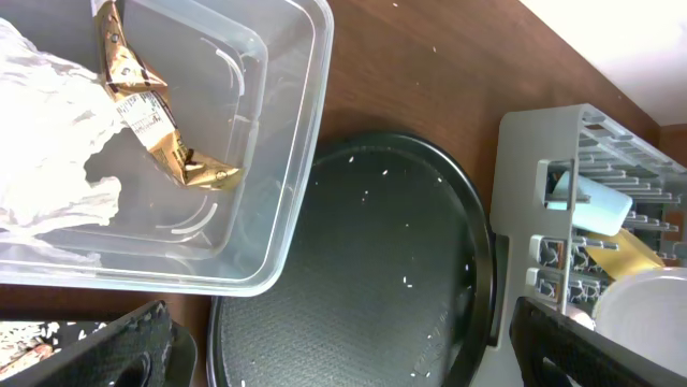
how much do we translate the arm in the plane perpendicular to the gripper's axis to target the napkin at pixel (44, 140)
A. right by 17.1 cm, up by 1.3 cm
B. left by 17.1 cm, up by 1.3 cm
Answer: B
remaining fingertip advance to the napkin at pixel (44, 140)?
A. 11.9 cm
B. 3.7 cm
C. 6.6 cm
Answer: A
